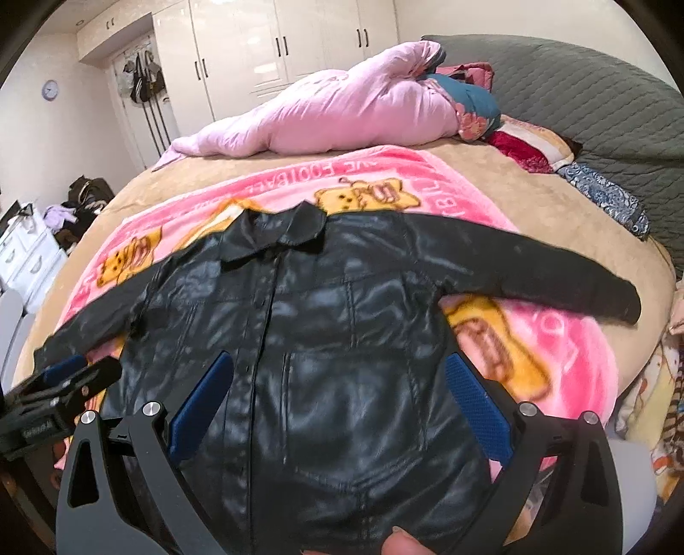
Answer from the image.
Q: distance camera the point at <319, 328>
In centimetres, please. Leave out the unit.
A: 29.8
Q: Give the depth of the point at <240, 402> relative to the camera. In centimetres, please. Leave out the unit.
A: 22.9
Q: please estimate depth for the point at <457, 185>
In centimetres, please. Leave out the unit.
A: 52.4
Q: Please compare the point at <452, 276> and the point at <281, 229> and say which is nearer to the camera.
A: point at <452, 276>
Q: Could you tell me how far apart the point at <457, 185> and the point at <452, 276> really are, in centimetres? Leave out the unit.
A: 33.3
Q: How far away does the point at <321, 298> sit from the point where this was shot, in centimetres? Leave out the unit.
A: 33.3
